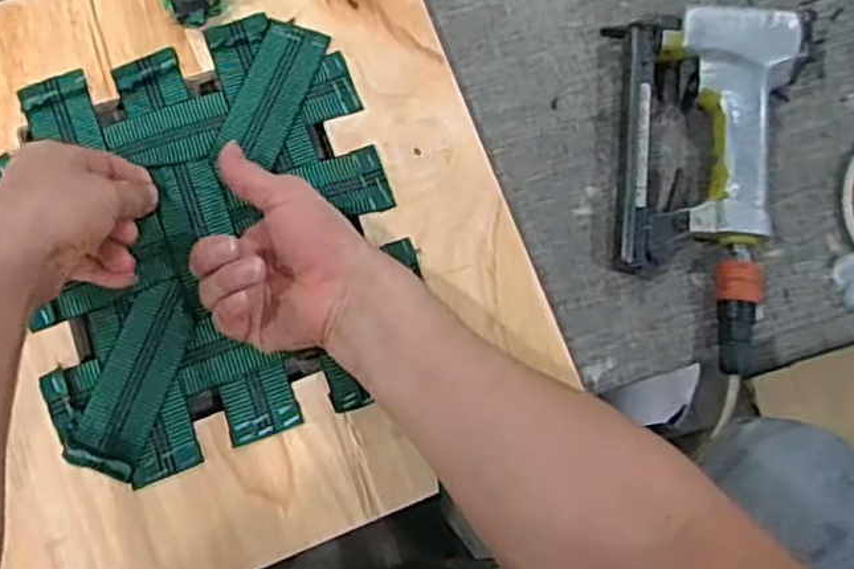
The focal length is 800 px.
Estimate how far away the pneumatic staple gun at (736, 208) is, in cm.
55.1
